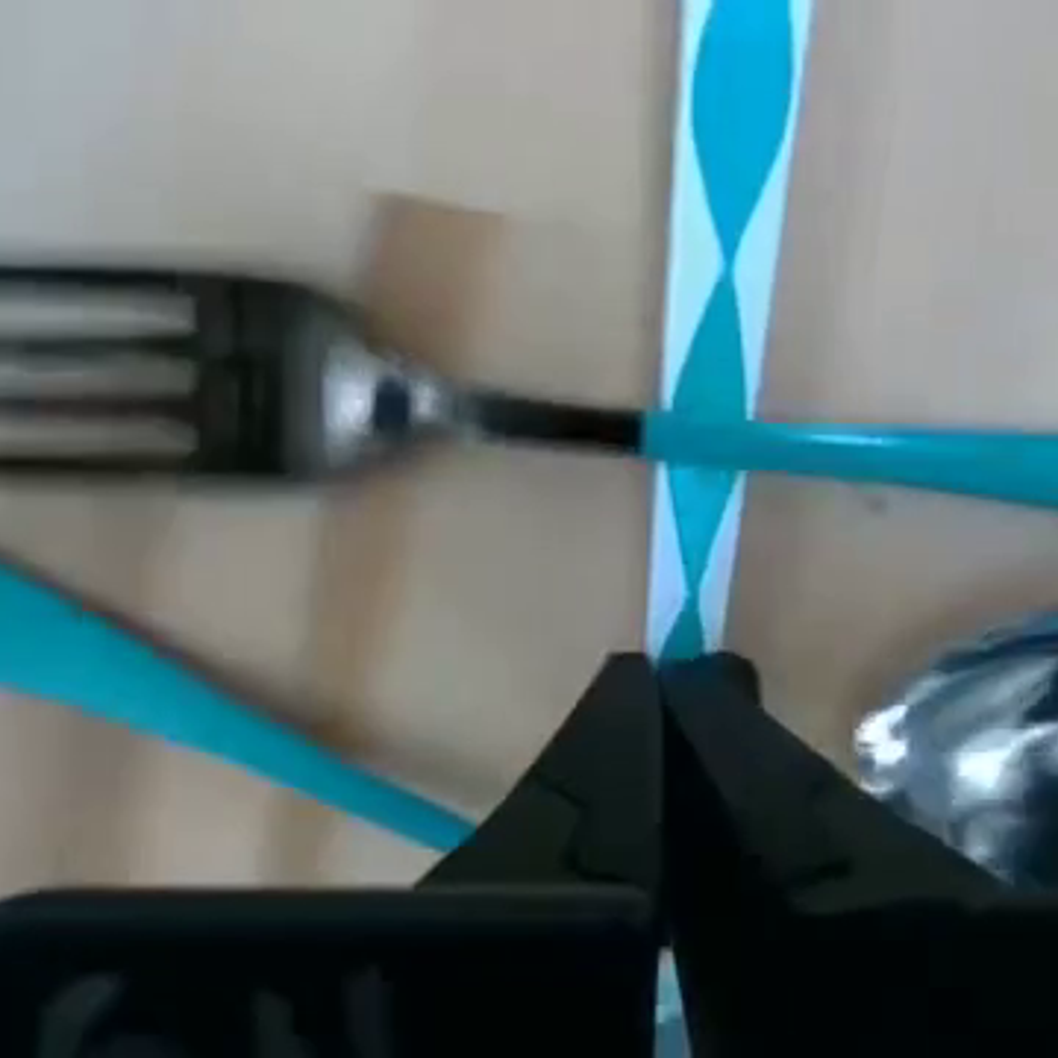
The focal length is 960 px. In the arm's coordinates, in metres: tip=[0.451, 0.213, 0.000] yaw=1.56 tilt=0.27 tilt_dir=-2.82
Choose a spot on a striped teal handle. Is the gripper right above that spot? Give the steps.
Striped teal handle: at (724, 295)
Where the gripper would land: (660, 691)
Offset right in the image ≈ 0.006 m
Offset up in the image ≈ 0.043 m
Image right, in the arm's axes = (cos(yaw), sin(yaw)) = (cos(1.56), sin(1.56)) = (0.011, 1.000)
Image up, in the arm's axes = (-sin(yaw), cos(yaw)) = (-1.000, 0.011)
Move = offset right · image right + offset up · image up = 0.006 · (0.011, 1.000) + 0.043 · (-1.000, 0.011) = (-0.043, 0.006) m
New position = tip + move = (0.451, 0.213) + (-0.043, 0.006) = (0.408, 0.219) m
Length of the move = √((-0.043)² + 0.006²) = 0.043 m
Lined up (within 0.02 m)? 0.043 ≥ 0.02, so no
